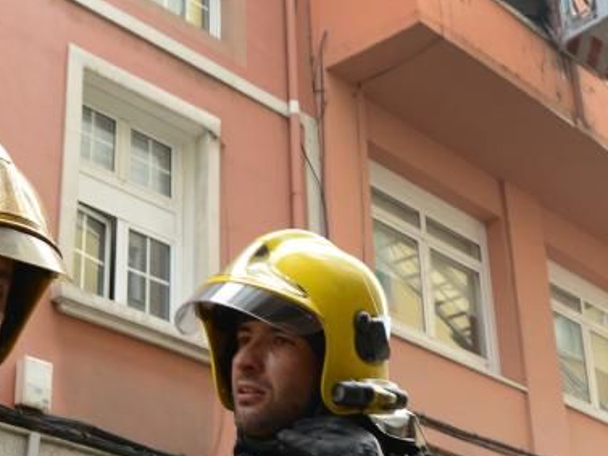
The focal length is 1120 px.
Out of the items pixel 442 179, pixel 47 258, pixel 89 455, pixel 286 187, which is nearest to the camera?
pixel 47 258

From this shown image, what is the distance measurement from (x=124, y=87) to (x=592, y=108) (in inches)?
206

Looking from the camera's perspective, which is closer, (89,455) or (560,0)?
(89,455)

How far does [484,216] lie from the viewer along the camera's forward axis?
11.3 m

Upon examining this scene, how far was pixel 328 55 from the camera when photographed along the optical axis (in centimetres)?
989

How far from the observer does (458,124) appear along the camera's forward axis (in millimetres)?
10664

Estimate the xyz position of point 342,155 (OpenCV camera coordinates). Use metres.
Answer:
(0.32, -0.60, 9.57)

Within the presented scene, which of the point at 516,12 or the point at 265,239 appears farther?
the point at 516,12

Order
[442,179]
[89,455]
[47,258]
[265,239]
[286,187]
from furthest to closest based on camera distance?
[442,179], [286,187], [89,455], [265,239], [47,258]

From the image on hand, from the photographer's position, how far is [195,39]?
895 centimetres

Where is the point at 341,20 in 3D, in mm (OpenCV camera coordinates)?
(306, -1794, 9947)

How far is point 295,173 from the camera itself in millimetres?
9043

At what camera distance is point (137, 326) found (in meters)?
7.20

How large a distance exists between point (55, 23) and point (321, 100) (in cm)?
272

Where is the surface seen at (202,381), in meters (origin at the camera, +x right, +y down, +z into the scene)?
(-0.70, 1.05, 7.57)

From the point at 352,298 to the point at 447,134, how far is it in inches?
302

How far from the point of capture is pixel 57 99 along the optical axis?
748 cm

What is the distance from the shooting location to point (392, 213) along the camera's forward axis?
34.0 feet

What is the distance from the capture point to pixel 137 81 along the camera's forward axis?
8179 millimetres

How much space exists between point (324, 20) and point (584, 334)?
4679 mm

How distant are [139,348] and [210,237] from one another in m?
1.27

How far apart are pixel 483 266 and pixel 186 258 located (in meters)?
3.92

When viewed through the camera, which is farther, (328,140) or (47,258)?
(328,140)
